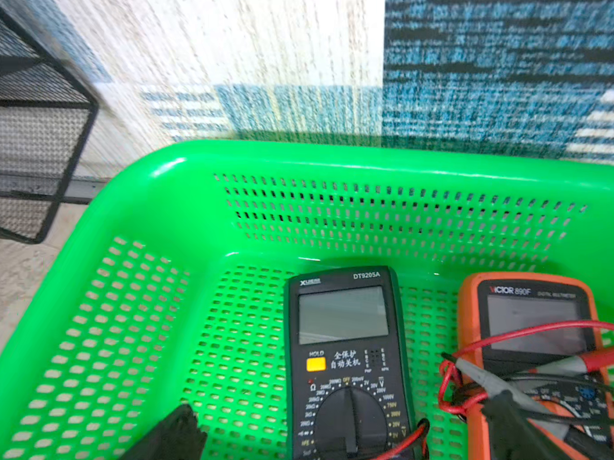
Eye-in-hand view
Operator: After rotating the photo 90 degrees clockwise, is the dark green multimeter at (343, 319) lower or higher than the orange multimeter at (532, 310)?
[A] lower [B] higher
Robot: B
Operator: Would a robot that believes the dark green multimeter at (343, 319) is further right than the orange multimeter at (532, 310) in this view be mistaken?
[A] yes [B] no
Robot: A
